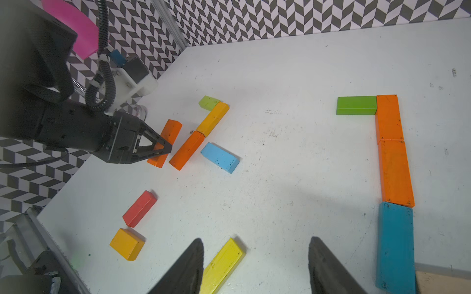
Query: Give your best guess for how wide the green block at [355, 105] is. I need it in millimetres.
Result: 32 millimetres
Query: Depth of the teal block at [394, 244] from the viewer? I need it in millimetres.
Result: 178 millimetres
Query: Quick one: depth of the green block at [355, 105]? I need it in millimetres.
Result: 281 millimetres
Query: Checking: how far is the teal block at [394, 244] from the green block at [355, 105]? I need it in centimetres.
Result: 20 centimetres
